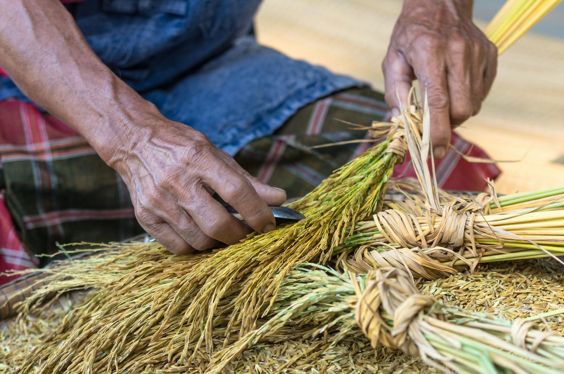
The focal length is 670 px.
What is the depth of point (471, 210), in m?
0.497
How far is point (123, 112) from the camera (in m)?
0.548
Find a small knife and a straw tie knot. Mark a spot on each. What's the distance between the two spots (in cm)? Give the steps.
Small knife: pixel (277, 213), depth ≈ 50.2 cm
Straw tie knot: pixel (427, 227), depth ≈ 48.8 cm
Difference in the image plane ≈ 11.0 cm
Depth difference = 50.2 - 48.8 = 1.4 cm
Total distance = √(difference in the image plane² + depth difference²) = √(11.0² + 1.4²) = 11.1 cm
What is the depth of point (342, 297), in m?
0.436
